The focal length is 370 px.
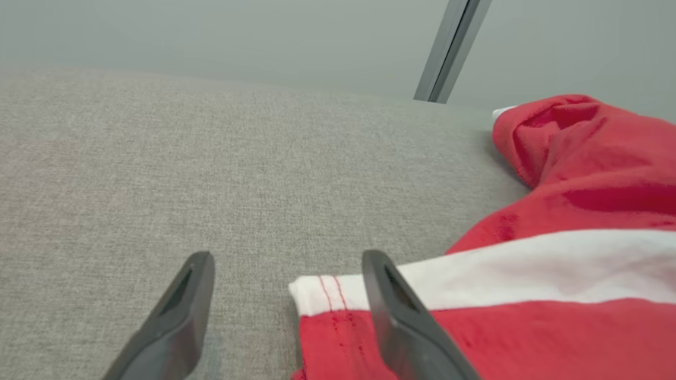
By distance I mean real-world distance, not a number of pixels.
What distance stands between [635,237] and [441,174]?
0.113m

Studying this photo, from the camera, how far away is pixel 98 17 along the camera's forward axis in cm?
52.3

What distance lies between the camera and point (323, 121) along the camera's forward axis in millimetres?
278

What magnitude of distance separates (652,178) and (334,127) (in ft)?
0.576

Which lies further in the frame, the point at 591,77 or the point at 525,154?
the point at 591,77

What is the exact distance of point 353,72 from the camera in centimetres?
64.1

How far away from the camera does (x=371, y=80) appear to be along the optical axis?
655 mm

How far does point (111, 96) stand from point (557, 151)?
280mm

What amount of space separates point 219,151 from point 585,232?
0.179m

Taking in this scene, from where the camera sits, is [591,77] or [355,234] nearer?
[355,234]

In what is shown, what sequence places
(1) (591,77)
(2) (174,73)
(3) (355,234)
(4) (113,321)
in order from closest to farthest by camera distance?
1. (4) (113,321)
2. (3) (355,234)
3. (2) (174,73)
4. (1) (591,77)

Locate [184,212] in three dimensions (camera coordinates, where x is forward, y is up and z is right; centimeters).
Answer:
(16.6, -1.0, -7.1)

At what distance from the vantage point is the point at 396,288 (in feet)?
0.295

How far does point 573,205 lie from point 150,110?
0.808 feet

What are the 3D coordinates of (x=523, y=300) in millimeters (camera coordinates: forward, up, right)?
(134, -40, 66)

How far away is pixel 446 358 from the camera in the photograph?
0.228 ft

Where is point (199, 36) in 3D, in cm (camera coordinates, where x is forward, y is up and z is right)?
(56.4, 23.1, -20.8)

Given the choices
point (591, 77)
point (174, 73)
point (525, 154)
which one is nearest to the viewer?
point (525, 154)

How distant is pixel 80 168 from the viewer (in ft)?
0.583

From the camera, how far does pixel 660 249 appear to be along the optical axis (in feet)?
0.441

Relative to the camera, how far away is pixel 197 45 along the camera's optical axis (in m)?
0.570

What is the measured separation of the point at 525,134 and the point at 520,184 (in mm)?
31

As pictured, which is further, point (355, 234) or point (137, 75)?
point (137, 75)
